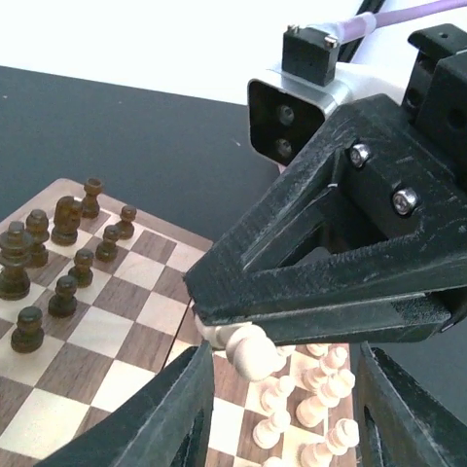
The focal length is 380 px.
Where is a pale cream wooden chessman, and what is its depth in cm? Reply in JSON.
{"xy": [268, 430], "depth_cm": 22.8}
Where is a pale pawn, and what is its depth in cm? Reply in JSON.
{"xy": [274, 396], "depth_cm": 24.7}
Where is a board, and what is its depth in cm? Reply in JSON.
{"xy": [131, 325], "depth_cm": 25.2}
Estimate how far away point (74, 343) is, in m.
0.225
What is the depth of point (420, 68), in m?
0.117
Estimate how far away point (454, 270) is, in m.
0.096
